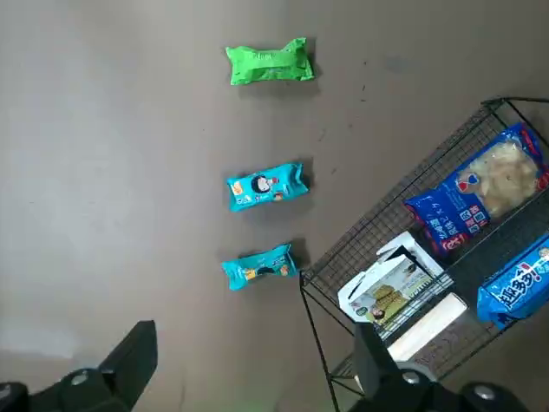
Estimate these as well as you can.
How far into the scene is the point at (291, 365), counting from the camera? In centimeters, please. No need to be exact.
The depth is 62 centimeters.

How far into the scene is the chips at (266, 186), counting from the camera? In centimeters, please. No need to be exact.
The depth is 52 centimeters.

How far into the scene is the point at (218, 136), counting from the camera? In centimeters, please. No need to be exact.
The depth is 55 centimeters.

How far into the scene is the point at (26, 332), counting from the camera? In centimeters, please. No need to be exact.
The depth is 66 centimeters.

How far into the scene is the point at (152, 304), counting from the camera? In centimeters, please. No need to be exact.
The depth is 62 centimeters.

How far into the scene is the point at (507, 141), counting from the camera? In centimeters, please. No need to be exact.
The depth is 47 centimeters.

